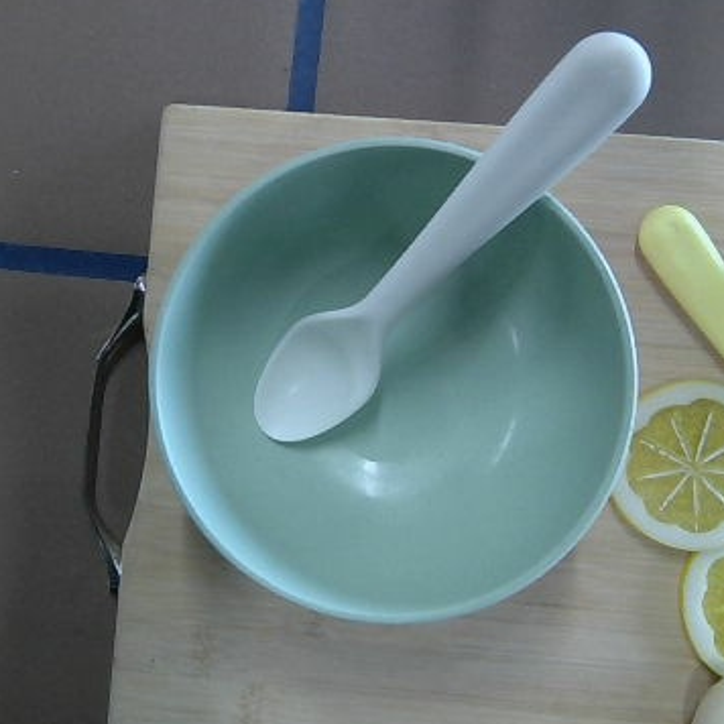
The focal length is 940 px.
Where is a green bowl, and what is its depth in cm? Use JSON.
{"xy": [432, 505], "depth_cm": 29.9}
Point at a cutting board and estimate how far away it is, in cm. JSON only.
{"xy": [550, 702], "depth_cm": 33.0}
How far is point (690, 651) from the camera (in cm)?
32.8
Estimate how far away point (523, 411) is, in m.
0.293
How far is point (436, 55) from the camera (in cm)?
35.0
